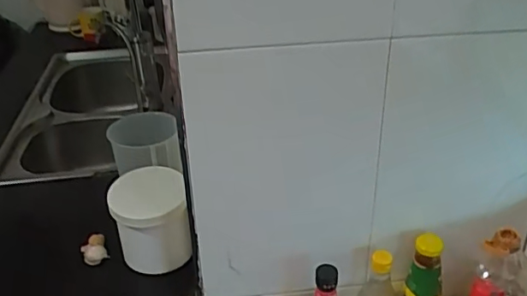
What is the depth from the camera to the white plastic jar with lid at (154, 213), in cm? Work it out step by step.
Edges: (151, 165), (151, 274)
Real size parallel to the image plane: about 17.9 cm
Size in the image = 274 - 165 = 109 px
Focal length: about 550 px
Depth = focal length * real size / size in the image = 550 * 17.9 / 109 = 90.3 cm
